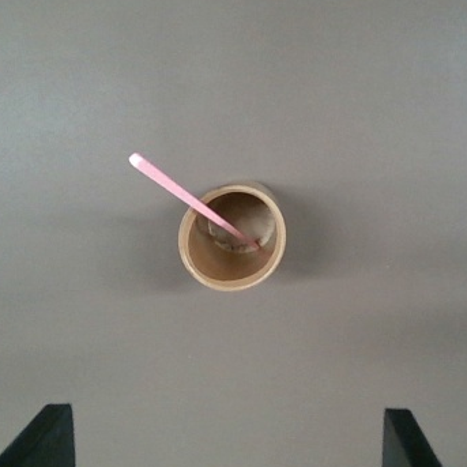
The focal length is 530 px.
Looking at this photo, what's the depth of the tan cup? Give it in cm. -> ~46.3 centimeters.
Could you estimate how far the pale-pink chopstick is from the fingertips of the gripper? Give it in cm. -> ~27.4 centimeters.
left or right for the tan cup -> Left.
